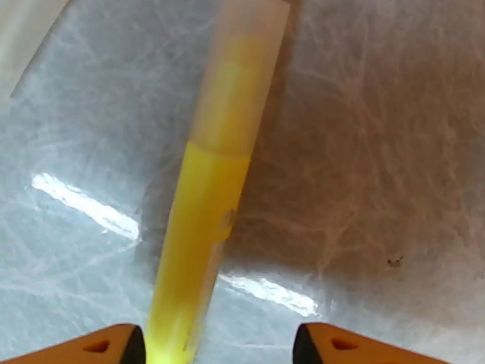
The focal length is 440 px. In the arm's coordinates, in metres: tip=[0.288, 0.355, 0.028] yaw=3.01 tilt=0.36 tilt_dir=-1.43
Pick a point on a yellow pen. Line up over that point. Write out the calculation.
Yellow pen: at (197, 224)
Going straight down, the gripper lands at: (224, 283)
Offset right in the picture ≈ -0.006 m
Offset up in the picture ≈ 0.023 m
Picture right, in the arm's axes = (cos(yaw), sin(yaw)) = (cos(3.01), sin(3.01)) = (-0.991, 0.131)
Picture up, in the arm's axes = (-sin(yaw), cos(yaw)) = (-0.131, -0.991)
Move = offset right × picture right + offset up × picture up = -0.006 × (-0.991, 0.131) + 0.023 × (-0.131, -0.991) = (0.003, -0.024) m
Target = tip + move = (0.288, 0.355) + (0.003, -0.024) = (0.291, 0.331) m
Length of the move = √(0.003² + (-0.024)²) = 0.024 m
Lined up already (within 0.02 m)? 0.024 ≥ 0.02, so no
